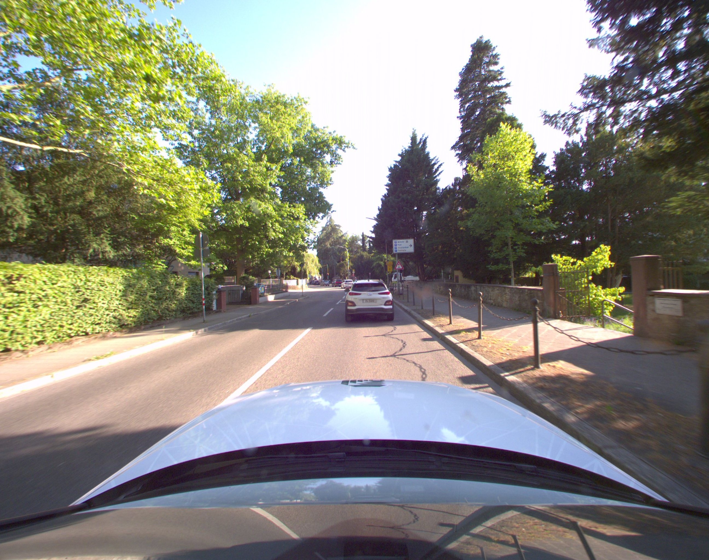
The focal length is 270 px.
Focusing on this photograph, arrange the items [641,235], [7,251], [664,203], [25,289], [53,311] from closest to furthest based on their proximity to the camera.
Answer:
[664,203] < [25,289] < [53,311] < [7,251] < [641,235]

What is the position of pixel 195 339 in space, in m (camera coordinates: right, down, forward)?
(-4.78, 1.76, 7.72)

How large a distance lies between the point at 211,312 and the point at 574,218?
24756 mm

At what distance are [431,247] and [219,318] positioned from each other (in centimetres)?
1678

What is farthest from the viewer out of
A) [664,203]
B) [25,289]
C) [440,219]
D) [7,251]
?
[440,219]

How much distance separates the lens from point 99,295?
24.4 feet

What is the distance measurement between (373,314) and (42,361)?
8.53 metres

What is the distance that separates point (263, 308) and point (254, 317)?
12.1 ft

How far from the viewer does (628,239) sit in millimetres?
18020

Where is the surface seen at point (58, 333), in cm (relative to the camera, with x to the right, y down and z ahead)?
(-742, 134, 655)

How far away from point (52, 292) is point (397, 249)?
67.7ft

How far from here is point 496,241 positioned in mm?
16487

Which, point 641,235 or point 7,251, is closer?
point 7,251

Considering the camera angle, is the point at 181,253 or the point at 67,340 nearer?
the point at 67,340

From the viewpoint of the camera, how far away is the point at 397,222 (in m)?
27.6

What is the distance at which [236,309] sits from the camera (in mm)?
15999

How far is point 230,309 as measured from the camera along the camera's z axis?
15945 millimetres

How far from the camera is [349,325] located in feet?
29.6

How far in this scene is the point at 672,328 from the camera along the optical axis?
4795 millimetres

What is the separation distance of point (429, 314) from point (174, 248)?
36.9ft

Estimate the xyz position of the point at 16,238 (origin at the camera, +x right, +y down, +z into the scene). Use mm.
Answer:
(-10607, -1224, 8208)

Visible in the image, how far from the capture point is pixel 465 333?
21.6ft

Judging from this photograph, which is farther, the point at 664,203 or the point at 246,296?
the point at 246,296
